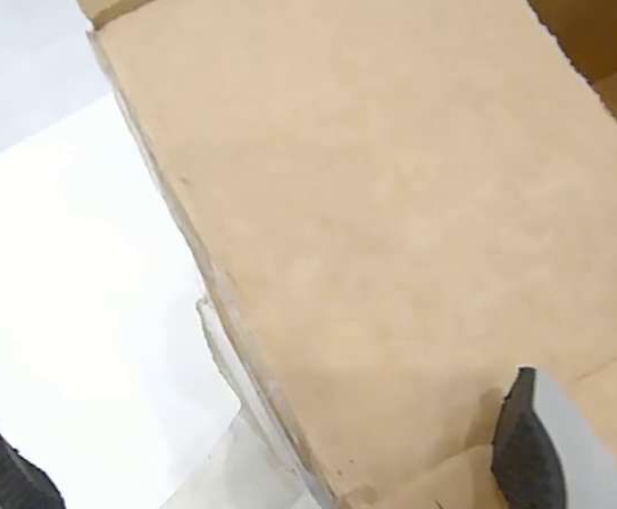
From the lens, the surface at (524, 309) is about 0.130 m away.
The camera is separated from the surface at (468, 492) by 0.112 m.
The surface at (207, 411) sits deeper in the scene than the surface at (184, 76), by 0.114 m.
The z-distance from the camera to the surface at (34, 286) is 0.314 m.
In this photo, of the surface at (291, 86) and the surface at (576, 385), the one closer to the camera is the surface at (576, 385).
